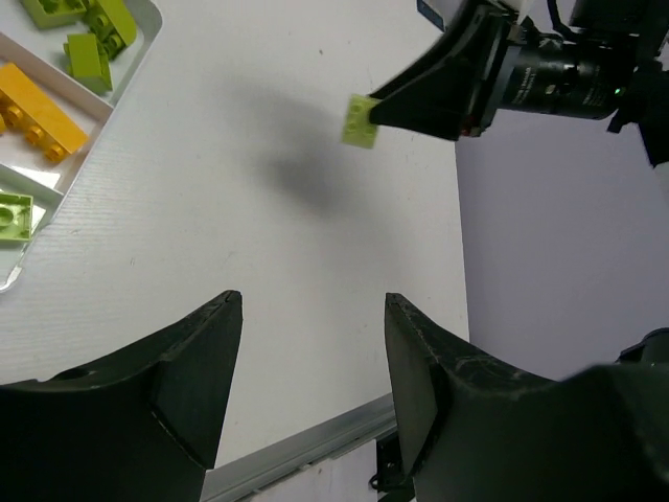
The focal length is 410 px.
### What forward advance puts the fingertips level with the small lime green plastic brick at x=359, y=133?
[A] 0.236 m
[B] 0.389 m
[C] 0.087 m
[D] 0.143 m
A

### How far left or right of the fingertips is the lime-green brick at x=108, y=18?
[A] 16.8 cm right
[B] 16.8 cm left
B

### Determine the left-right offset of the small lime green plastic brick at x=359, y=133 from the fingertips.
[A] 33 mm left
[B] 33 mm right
B

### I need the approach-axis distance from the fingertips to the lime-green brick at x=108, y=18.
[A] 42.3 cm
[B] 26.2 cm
B

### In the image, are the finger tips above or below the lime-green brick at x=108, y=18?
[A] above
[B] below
B

